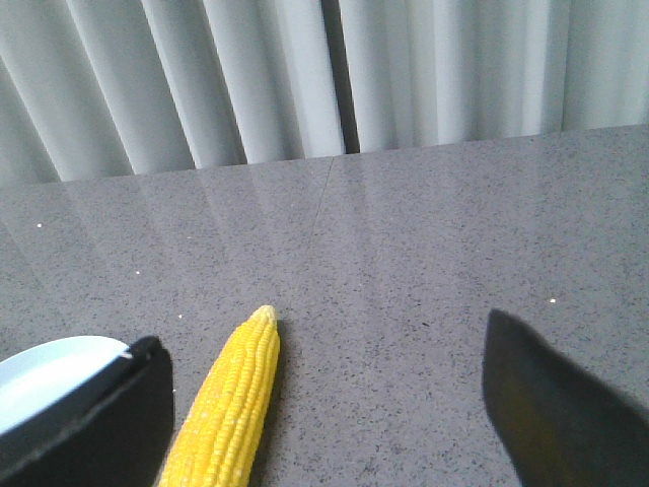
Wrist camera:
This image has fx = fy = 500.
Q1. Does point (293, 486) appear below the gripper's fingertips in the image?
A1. yes

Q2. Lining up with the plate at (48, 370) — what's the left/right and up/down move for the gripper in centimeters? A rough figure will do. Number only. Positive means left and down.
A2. (24, 20)

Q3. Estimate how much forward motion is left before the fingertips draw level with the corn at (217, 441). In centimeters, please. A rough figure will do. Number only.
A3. 14

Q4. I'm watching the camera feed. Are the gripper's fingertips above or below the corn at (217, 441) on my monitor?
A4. above

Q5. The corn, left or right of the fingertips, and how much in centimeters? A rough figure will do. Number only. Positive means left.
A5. 7

